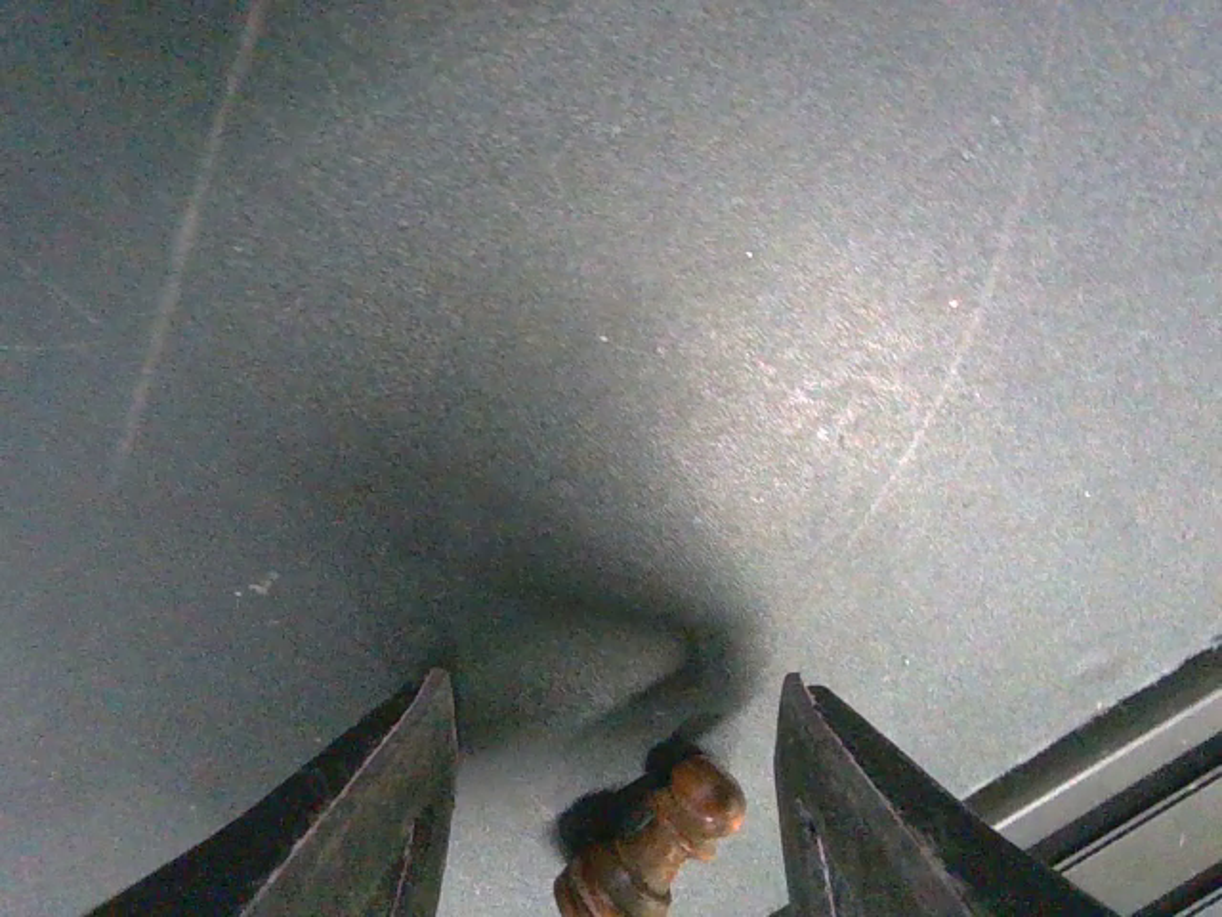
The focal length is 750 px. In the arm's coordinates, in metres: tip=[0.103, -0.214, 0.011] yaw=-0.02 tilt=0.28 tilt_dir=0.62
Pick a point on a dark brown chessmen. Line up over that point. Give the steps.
Dark brown chessmen: at (621, 877)
Going straight down, the gripper lands at: (608, 693)
Error right in the picture ≈ 0.001 m
Error up in the picture ≈ -0.028 m
Picture right, in the arm's axes = (cos(yaw), sin(yaw)) = (cos(-0.02), sin(-0.02)) = (1.000, -0.020)
Picture up, in the arm's axes = (-sin(yaw), cos(yaw)) = (0.020, 1.000)
Move = error right × picture right + error up × picture up = 0.001 × (1.000, -0.020) + (-0.028) × (0.020, 1.000) = (0.000, -0.028) m
New position = tip + move = (0.103, -0.214) + (0.000, -0.028) = (0.103, -0.242) m
Distance to move = √(0.000² + (-0.028)²) = 0.028 m
Already lined up (within 0.02 m)? 0.028 ≥ 0.02, so no
